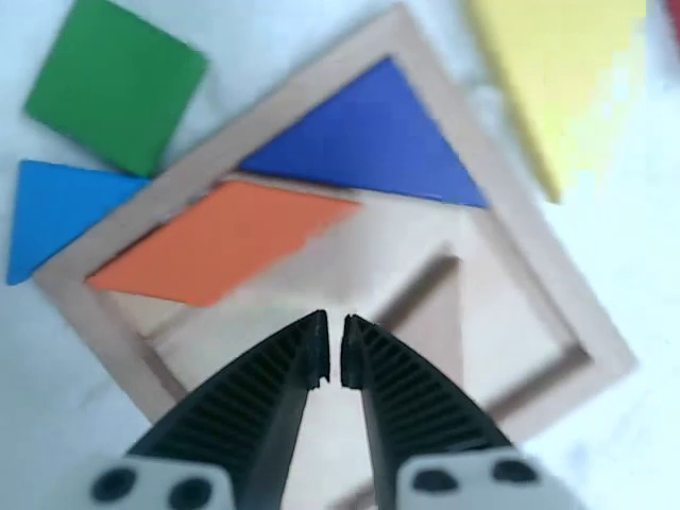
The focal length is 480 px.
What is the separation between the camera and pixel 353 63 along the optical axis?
0.402ft

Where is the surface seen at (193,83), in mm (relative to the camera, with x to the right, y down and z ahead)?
(-37, -43, 128)

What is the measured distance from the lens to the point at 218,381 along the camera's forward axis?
0.320 feet

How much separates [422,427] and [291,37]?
0.341ft

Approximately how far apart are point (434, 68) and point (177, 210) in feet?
0.25

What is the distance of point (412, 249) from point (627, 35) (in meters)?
0.08

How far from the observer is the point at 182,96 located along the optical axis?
12.7cm

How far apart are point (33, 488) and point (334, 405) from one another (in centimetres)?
9.8

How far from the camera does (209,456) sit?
0.262 ft

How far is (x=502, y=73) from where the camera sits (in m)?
0.13

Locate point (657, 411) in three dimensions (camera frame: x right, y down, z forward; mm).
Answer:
(99, 50, 148)

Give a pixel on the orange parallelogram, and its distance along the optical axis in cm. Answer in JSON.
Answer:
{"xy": [218, 239], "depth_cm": 12.8}

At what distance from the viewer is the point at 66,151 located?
134 mm

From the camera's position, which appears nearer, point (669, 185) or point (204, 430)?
point (204, 430)

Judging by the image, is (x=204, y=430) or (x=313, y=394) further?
(x=313, y=394)

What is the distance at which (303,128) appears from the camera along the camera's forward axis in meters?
0.12

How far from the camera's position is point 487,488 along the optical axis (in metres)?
0.07
